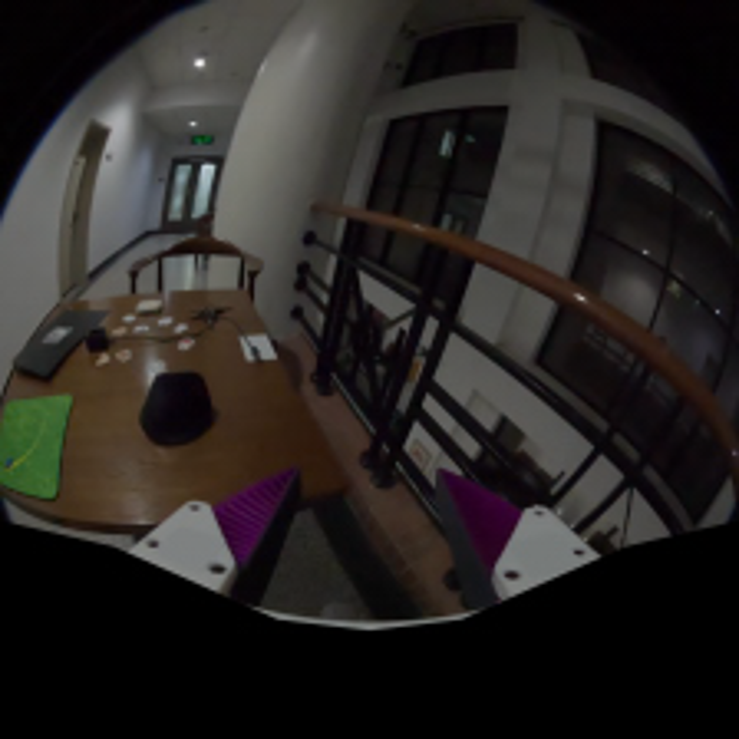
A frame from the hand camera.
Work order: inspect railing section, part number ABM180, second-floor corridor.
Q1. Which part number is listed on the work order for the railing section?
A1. The part number listed is ABM180.

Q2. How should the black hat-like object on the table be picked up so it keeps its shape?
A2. Gently, without squeezing hard

Q3. How far away from the viewer does the wooden handrail at (546, 282) sit (inches)?
A3. The wooden handrail at (546, 282) lies at roughly 18.6 in from the camera.

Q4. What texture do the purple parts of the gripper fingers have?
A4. They are covered in fine parallel ridges.

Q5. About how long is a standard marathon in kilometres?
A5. A standard marathon is about 42.2 kilometres long.

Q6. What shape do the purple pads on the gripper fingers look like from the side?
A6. Triangular

